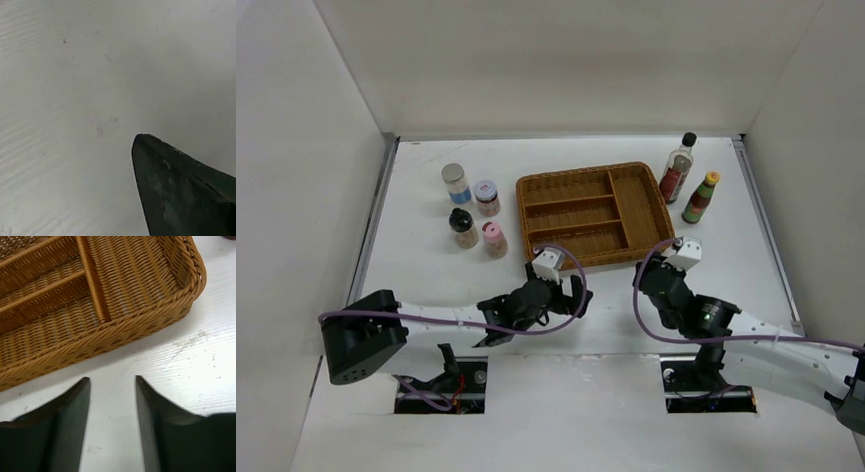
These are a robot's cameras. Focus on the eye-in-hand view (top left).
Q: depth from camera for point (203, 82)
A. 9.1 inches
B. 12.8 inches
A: B
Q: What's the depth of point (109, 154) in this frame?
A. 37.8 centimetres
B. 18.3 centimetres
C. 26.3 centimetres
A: C
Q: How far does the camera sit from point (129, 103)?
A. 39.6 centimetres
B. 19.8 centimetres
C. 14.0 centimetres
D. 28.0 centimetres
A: D
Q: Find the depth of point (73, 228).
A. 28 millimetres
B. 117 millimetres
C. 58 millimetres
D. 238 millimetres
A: D
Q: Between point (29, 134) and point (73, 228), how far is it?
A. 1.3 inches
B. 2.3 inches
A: B
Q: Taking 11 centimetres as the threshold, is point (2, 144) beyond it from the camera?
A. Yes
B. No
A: A
